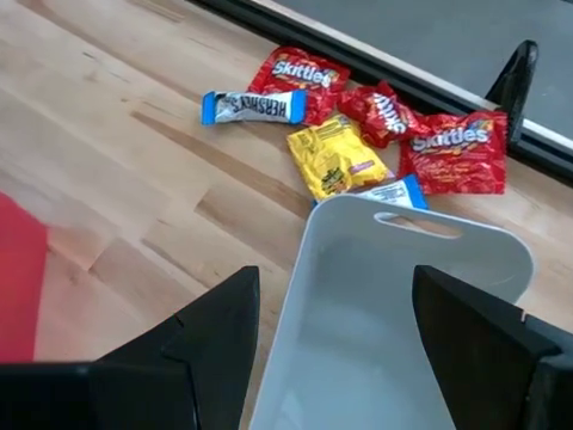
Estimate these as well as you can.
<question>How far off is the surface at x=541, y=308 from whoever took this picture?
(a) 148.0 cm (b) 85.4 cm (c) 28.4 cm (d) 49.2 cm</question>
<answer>(c) 28.4 cm</answer>
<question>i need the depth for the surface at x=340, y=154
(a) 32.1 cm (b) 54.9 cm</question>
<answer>(a) 32.1 cm</answer>
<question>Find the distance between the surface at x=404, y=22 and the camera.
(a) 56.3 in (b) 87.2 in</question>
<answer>(a) 56.3 in</answer>
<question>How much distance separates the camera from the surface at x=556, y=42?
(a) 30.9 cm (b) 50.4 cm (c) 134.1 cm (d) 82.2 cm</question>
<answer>(c) 134.1 cm</answer>
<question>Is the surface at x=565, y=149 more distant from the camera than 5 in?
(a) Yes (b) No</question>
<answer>(a) Yes</answer>
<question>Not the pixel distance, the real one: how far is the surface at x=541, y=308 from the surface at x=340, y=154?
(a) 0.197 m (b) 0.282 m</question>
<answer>(a) 0.197 m</answer>
